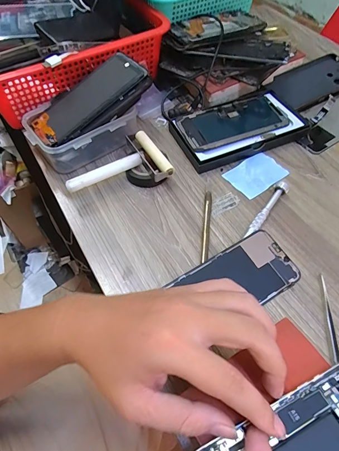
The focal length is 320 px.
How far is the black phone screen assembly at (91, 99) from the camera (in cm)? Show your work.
Edges: (43, 143), (142, 66)
True size ≈ 16.2 cm
Size in pixels = sqrt((142 - 43)^2 + (143 - 66)^2) = 125 px
Depth = focal length * true size / size in pixels = 320 * 16.2 / 125 = 41.5 cm
